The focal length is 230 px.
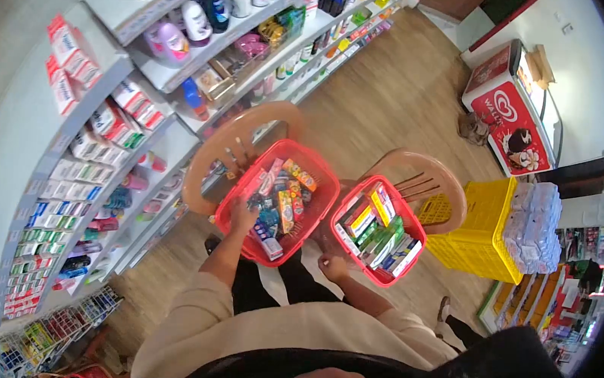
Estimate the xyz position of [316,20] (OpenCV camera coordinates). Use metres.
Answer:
(0.071, -0.603, 0.688)

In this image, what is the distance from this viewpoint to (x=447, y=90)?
1.675m

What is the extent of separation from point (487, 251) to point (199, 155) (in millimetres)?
1298

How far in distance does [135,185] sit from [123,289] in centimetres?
115.9

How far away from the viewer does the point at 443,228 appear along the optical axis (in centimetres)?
80.2

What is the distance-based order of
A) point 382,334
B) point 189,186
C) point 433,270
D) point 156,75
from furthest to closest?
point 433,270, point 189,186, point 156,75, point 382,334

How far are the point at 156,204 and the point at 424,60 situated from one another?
2.205 m

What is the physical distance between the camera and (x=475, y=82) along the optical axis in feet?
5.104

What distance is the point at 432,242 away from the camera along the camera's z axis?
4.559ft

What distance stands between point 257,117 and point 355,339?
556 mm

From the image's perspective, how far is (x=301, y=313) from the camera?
1.016ft

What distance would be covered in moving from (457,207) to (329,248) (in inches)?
21.56

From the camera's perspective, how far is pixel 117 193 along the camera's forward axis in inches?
20.55

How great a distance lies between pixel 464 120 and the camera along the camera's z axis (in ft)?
5.151

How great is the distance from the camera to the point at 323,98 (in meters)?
1.447

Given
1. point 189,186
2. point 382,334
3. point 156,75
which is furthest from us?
point 189,186

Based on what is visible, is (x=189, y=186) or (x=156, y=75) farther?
(x=189, y=186)

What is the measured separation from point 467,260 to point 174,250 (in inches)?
70.30

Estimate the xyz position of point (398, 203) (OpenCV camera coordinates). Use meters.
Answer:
(0.382, 0.061, 0.869)

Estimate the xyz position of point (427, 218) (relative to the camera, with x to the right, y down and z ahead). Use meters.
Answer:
(0.858, 0.210, 1.426)

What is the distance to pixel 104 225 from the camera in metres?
0.526

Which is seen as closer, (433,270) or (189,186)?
(189,186)
